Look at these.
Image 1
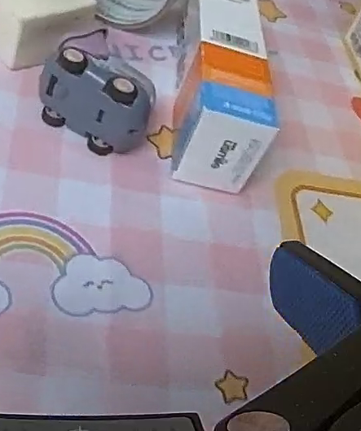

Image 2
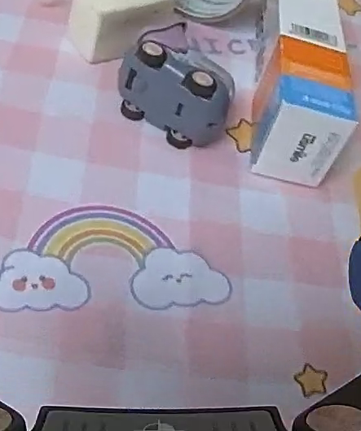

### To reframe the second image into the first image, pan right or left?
right

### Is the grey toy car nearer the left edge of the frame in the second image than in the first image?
no

